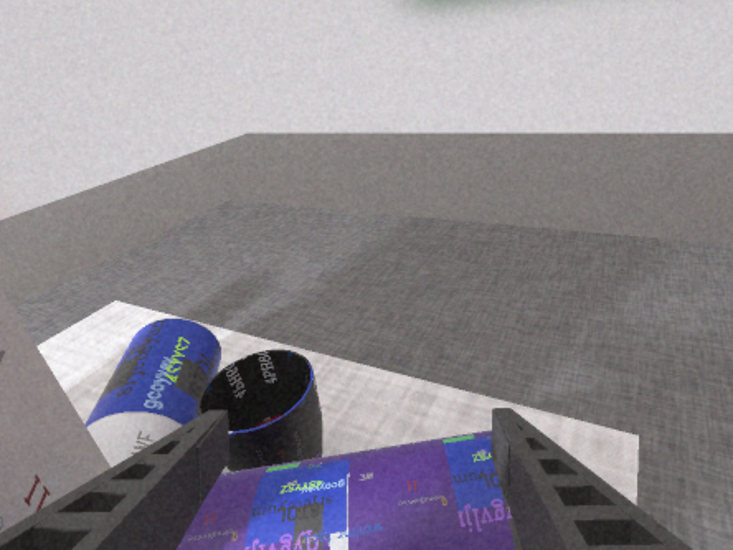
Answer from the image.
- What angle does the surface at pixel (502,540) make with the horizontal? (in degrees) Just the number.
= 35
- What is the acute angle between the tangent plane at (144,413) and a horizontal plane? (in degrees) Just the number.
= 27
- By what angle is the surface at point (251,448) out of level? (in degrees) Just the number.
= 88
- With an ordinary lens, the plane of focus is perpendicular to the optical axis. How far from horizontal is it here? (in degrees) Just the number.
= 61
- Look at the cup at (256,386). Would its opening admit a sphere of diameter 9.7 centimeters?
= no
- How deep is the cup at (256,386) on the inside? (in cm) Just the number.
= 5.3
